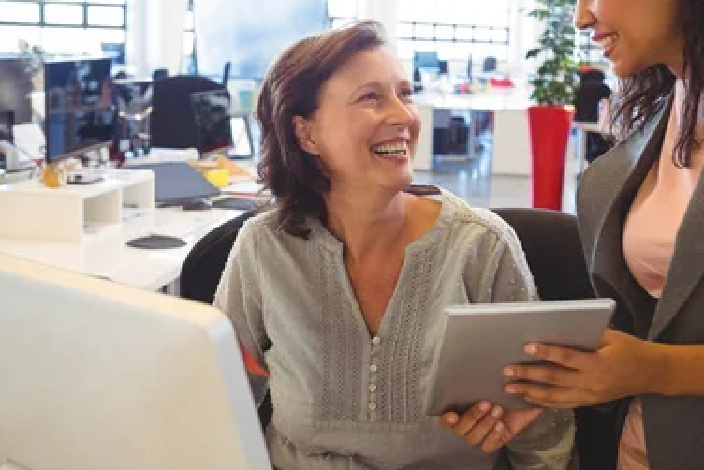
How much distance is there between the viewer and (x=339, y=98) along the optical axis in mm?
1742

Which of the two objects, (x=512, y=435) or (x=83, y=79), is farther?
(x=83, y=79)

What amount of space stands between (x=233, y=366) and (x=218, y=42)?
12.6 metres

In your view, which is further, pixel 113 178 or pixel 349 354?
pixel 113 178

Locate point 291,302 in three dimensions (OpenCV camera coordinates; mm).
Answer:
(-96, 107, 1673)

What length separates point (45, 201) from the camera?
3.77 metres

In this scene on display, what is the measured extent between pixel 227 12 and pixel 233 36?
0.31 meters

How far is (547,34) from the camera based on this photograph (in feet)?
28.7

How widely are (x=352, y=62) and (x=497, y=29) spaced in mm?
20837

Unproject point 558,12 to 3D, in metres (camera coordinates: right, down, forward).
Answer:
(1.83, -1.98, 9.10)

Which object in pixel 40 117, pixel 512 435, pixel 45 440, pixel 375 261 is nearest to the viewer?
pixel 45 440

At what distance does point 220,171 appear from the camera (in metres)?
5.19

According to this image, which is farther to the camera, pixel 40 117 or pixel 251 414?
pixel 40 117

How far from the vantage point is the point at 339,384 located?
1.63 meters

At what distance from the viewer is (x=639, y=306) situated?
1.47 metres

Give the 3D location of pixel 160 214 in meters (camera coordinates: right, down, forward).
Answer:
(-0.81, -0.09, 4.47)

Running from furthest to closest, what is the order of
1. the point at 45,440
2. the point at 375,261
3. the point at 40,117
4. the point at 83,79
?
the point at 40,117
the point at 83,79
the point at 375,261
the point at 45,440

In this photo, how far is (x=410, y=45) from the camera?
19.2 metres

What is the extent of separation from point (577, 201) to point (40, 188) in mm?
2679

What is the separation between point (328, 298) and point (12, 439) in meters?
0.76

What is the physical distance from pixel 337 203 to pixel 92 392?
0.98 m

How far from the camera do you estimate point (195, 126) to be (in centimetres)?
562

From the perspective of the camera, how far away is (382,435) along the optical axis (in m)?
1.60
